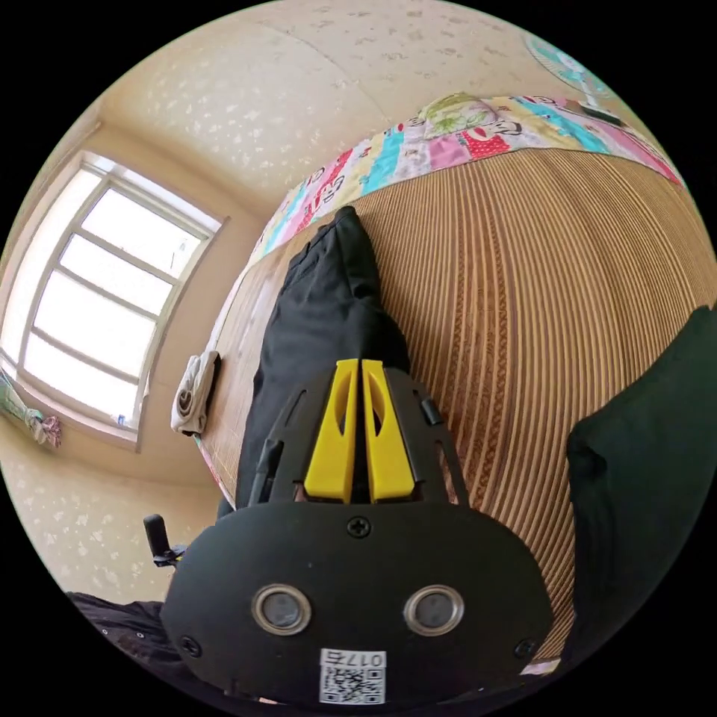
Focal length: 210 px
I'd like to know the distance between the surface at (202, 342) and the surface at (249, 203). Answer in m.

1.19 m

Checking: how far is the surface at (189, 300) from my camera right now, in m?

1.18 m

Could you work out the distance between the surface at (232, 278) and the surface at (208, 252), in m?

0.29 m

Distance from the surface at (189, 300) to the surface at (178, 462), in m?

1.25 m

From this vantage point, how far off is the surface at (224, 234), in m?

1.27 m

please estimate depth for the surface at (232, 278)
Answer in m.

1.38 m

